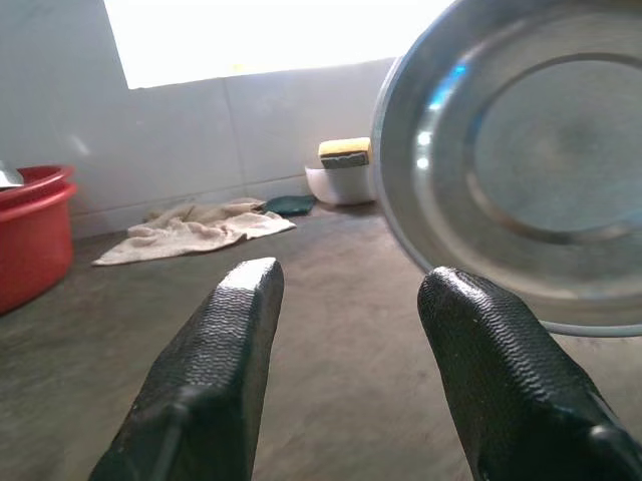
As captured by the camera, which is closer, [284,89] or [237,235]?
[237,235]

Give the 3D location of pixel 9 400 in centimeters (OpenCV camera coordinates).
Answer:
(-20.4, 10.3, 26.2)

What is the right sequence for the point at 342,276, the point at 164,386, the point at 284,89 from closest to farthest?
the point at 164,386
the point at 342,276
the point at 284,89

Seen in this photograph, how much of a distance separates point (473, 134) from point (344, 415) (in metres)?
0.172

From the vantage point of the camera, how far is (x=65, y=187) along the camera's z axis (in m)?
0.455

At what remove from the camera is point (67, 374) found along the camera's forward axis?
0.280 m

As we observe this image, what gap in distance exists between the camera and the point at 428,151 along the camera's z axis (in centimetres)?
24.4

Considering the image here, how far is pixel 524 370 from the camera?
61 millimetres

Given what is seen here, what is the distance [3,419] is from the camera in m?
0.245

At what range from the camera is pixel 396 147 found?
241mm

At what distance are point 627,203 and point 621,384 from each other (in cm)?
8.6

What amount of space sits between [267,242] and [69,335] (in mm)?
224

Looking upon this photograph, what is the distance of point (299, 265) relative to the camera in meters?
0.407

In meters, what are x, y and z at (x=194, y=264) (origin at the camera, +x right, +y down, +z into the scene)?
(-0.148, 0.027, 0.458)

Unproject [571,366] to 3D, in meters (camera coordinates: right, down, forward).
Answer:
(0.037, 0.019, 0.062)

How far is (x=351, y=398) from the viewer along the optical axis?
215 mm

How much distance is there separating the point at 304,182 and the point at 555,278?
509 millimetres

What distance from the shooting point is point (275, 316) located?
0.090 metres

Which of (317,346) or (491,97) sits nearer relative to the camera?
(491,97)

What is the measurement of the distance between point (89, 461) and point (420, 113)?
25.7 centimetres

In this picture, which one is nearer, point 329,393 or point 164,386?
point 164,386

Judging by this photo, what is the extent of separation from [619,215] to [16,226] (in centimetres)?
47.2

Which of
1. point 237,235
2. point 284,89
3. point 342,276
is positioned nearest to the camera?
point 342,276
